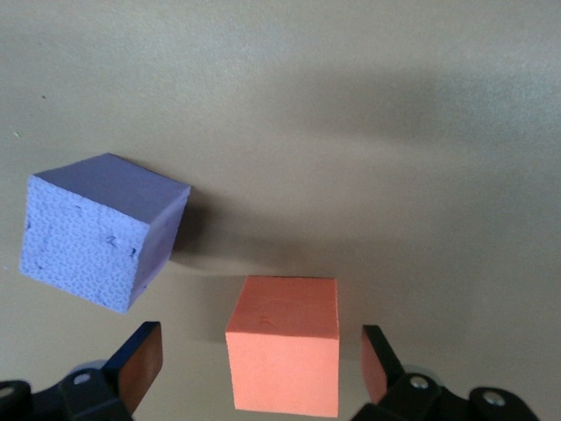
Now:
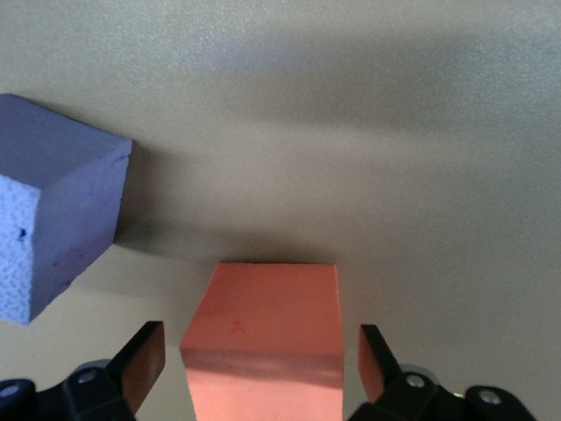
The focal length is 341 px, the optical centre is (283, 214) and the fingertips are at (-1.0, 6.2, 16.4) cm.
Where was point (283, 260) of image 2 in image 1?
[297, 275]
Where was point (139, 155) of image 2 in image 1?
[194, 196]
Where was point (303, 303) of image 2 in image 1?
[312, 305]
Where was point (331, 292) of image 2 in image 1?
[332, 298]
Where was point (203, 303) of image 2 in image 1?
[240, 303]
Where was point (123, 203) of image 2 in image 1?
[179, 230]
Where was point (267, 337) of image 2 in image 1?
[286, 327]
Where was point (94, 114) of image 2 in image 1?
[165, 167]
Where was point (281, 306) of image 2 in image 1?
[296, 307]
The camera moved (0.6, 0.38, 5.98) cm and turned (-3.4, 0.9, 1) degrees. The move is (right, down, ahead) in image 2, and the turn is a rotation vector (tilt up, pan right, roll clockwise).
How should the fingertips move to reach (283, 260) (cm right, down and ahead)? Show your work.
Match in image 1: (297, 275)
Lens distortion: small
Corrected for the turn = (297, 275) rotated by (3.4, -0.9, -1) degrees = (292, 254)
Disparity in x = 292 − 283 = 9 px, too small to triangulate
Depth ≈ 17.5 cm
Right of the camera = (x − centre x) × depth / focal length = (283 − 283) × 17.5 / 341 = 0.0 cm
Down from the camera = (y − centre y) × depth / focal length = (260 − 214) × 17.5 / 341 = 2.4 cm
From the fingertips = (right, down, depth) − fingertips = (0.0, 2.4, 17.5) − (-1.0, 6.2, 16.4) = (1.0, -3.8, 1.1) cm
Between the fingers? no
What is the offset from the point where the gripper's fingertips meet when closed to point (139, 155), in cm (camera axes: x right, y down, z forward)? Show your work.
Match in image 1: (194, 196)
Lens distortion: small
Corrected for the turn = (194, 196) rotated by (3.4, -0.9, -1) degrees = (187, 177)
Disparity in x = 187 − 139 = 48 px
Pixels from centre = 187 − 283 = -96 px
Depth = (focal length × move right − pixels from centre × move ahead) / disparity = (341 × 0.6 − (-96) × 5.98) / 48 = (204.6 − (-574.08)) / 48 = 778.68 / 48 = 16.2 cm
Right of the camera = (x − centre x) × depth / focal length = (139 − 283) × 16.2 / 341 = -6.8 cm
Down from the camera = (y − centre y) × depth / focal length = (155 − 214) × 16.2 / 341 = -2.8 cm
From the fingertips = (right, down, depth) − fingertips = (-6.8, -2.8, 16.2) − (-1.0, 6.2, 16.4) = (-5.8, -9.0, -0.2) cm
Between the fingers? no
